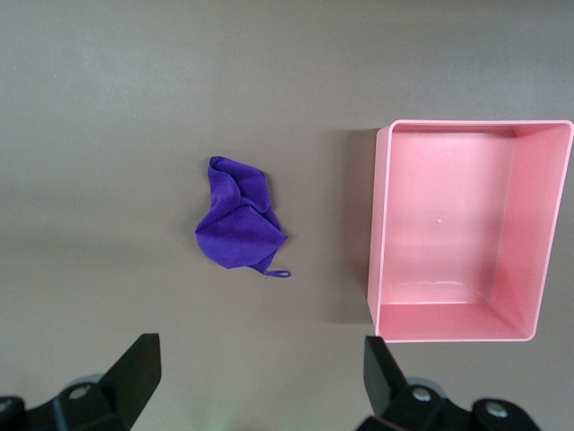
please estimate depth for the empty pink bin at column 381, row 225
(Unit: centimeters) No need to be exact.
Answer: 48cm
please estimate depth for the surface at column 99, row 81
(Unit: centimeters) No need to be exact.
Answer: 52cm
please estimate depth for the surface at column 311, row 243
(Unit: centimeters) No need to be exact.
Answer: 58cm
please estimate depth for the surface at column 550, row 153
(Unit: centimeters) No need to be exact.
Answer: 47cm
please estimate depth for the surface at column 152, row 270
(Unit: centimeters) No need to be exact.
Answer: 59cm
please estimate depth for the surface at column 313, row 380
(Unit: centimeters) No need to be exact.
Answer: 65cm
